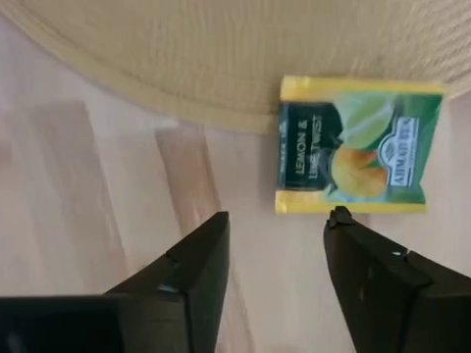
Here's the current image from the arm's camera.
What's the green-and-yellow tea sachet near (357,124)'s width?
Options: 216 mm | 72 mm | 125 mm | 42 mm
72 mm
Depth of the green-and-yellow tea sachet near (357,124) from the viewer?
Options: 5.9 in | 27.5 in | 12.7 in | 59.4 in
5.9 in
